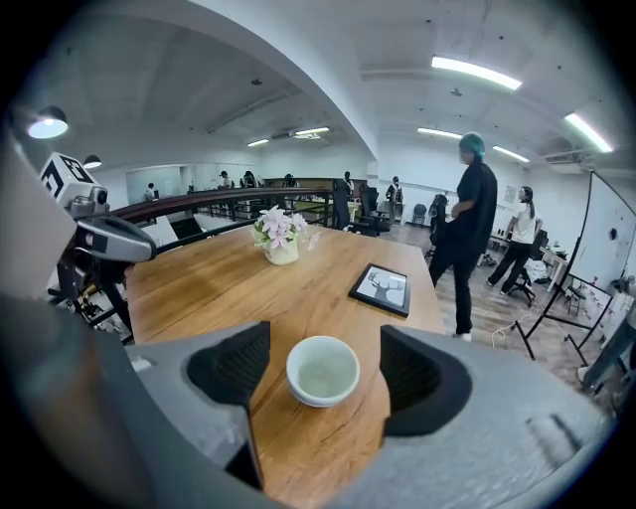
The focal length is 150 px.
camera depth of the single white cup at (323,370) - 164 millimetres
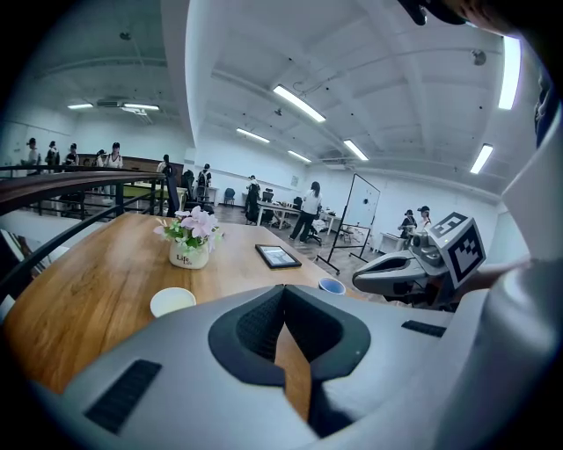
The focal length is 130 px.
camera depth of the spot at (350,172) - 5093 millimetres
